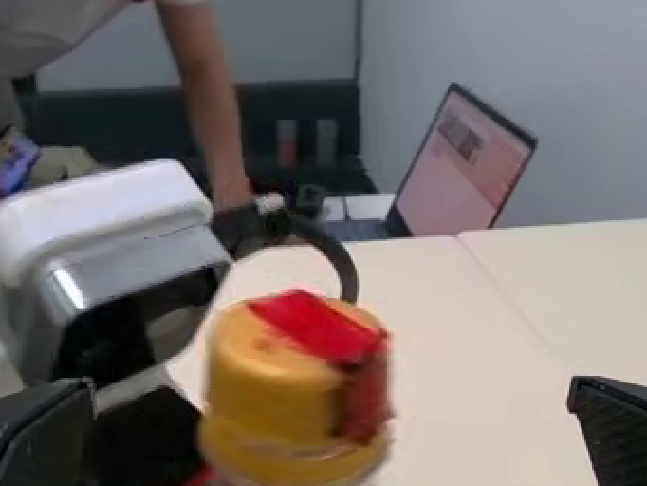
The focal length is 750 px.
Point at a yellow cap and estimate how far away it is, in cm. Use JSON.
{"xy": [293, 422], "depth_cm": 11.3}
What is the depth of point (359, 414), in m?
0.116
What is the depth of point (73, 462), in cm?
9.6
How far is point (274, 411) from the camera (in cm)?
11.3
